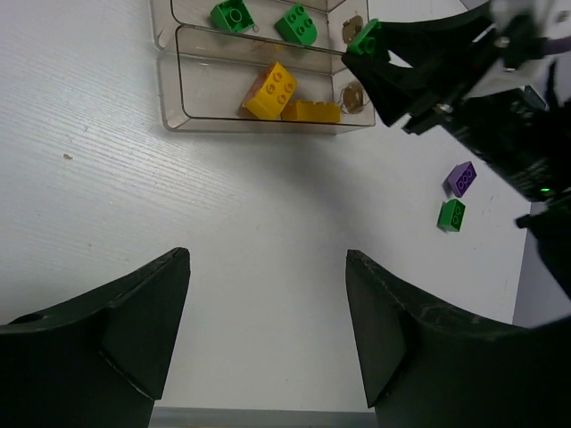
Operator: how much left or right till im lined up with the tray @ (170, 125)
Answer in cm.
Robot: 10.3 to the left
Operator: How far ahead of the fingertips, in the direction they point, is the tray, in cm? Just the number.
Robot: 20.6
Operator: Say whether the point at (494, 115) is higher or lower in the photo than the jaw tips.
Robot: higher
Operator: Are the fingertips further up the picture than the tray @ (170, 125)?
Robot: no
